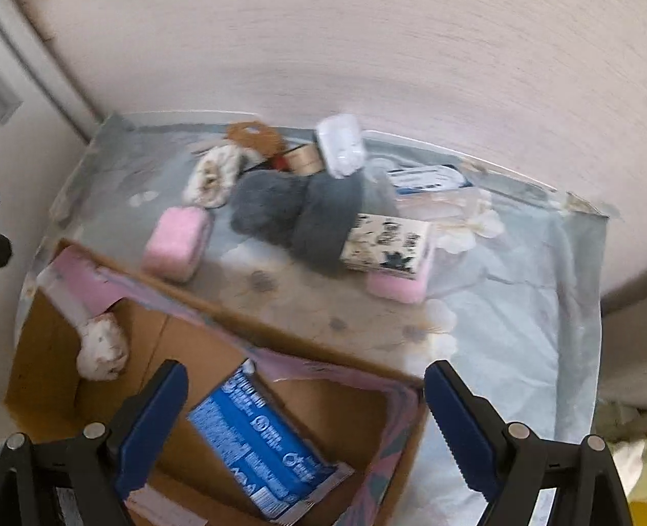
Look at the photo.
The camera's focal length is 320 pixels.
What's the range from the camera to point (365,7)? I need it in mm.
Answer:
About 191 millimeters
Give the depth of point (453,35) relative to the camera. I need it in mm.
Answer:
About 188 millimeters
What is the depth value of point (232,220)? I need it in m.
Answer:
About 0.282 meters
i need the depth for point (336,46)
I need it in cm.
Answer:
About 23.3 centimeters
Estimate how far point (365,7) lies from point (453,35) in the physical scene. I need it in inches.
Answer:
About 2.9 inches
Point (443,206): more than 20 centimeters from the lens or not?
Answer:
Yes
